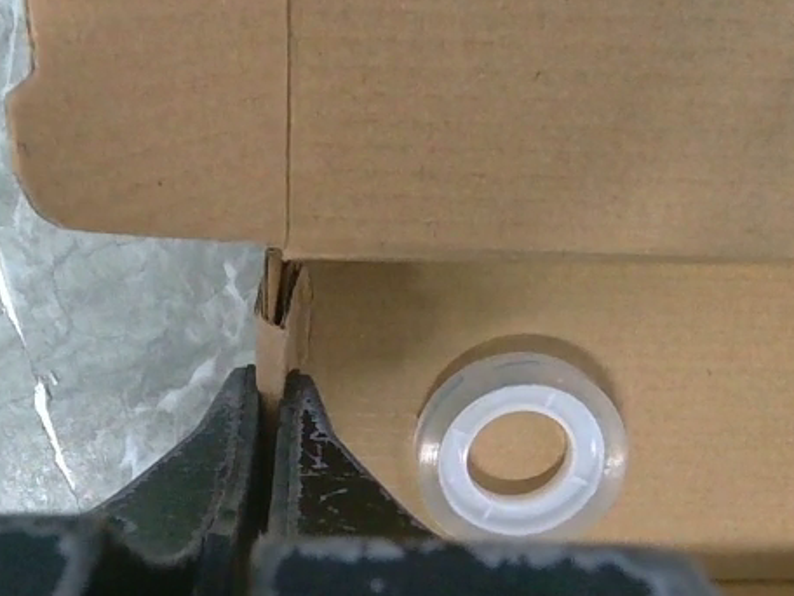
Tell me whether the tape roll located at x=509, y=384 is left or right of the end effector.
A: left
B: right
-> B
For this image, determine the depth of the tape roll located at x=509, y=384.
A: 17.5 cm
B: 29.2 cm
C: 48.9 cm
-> A
